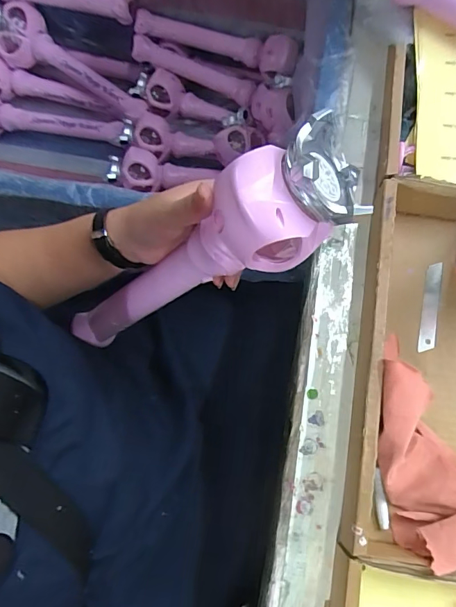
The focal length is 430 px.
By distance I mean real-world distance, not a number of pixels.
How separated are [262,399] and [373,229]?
0.257 metres

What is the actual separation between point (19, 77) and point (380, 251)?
0.892 metres

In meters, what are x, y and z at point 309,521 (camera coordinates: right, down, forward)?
(0.075, 0.198, 0.374)

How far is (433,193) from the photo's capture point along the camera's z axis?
16.31 inches

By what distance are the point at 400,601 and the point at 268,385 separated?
26.8cm

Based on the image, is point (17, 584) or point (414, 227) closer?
point (17, 584)

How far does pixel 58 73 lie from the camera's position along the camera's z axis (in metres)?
0.914

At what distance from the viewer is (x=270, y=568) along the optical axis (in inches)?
14.51

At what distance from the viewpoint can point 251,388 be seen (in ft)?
1.779

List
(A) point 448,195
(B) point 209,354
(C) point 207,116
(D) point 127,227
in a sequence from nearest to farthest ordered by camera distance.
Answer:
(D) point 127,227, (A) point 448,195, (B) point 209,354, (C) point 207,116

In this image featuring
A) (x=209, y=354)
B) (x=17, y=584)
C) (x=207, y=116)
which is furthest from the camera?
(x=207, y=116)

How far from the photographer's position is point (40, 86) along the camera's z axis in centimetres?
93.9

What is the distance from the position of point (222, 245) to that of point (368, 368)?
165mm

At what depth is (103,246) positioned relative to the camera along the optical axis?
0.371m

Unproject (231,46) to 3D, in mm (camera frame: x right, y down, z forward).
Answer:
(12, -510, 867)

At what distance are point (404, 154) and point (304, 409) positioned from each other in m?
0.292

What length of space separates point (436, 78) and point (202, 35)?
0.572 metres

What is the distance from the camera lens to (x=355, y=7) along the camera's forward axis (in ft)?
1.602

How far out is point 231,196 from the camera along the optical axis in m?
0.276

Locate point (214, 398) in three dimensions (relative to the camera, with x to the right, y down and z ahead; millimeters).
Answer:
(-15, 120, 533)

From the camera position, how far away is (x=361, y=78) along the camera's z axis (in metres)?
0.494

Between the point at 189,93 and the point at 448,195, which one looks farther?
the point at 189,93

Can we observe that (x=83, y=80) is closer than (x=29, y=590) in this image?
No
